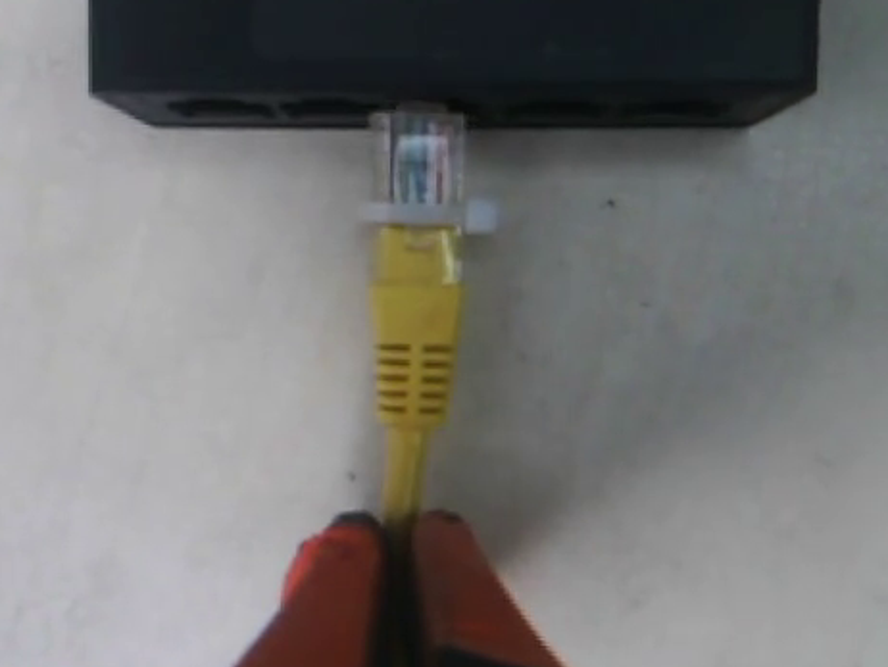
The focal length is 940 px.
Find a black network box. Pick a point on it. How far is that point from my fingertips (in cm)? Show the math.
Where the fingertips would meet: pixel (405, 582), depth: about 12.0 cm
Black network box: pixel (235, 18), depth: about 10.5 cm
Ahead = object depth - fingertip depth = 10.5 - 12.0 = -1.5 cm
Right of the fingertips: about -1.9 cm
Down from the fingertips: about -6.6 cm
Straight-line distance = sqrt(ahead^2 + right^2 + down^2) = sqrt((-1.5)^2 + (-1.9)^2 + (-6.6)^2) = 7.0 cm
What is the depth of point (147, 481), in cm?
13.3
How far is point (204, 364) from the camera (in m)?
0.13
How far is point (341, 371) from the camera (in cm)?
13.1
